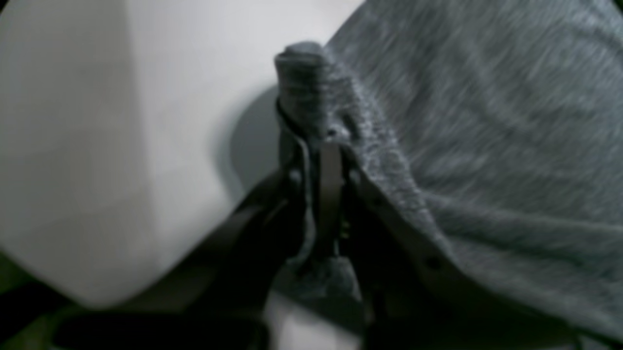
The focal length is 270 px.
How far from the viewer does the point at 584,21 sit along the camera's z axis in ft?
0.612

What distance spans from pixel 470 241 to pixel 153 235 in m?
0.175

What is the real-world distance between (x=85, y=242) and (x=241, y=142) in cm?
8.8

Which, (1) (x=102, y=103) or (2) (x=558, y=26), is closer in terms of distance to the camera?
(1) (x=102, y=103)

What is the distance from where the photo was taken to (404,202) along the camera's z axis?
5.51 inches

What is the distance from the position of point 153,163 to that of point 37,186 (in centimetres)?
5.1

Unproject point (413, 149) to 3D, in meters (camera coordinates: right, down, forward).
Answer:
(0.056, -0.016, 0.154)

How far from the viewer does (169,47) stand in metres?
0.134

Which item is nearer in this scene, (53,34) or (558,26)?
(53,34)

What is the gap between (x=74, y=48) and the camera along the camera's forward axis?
0.418 feet

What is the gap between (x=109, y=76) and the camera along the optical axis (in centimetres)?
13.0

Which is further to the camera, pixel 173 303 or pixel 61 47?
pixel 61 47

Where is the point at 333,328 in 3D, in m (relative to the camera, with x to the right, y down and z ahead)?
(0.009, 0.085, 0.149)

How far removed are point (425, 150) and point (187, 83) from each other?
136mm

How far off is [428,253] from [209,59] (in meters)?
0.137

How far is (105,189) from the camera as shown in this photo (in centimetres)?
12.7

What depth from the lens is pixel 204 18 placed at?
0.138 meters

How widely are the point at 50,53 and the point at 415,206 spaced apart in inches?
7.78

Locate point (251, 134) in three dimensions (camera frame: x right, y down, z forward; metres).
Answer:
(-0.035, -0.023, 0.141)

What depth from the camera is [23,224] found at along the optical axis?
119 mm

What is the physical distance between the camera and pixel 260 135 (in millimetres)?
142

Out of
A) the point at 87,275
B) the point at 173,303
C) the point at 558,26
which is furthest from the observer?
the point at 558,26

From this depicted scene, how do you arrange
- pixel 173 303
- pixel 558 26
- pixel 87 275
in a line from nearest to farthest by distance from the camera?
pixel 173 303, pixel 87 275, pixel 558 26
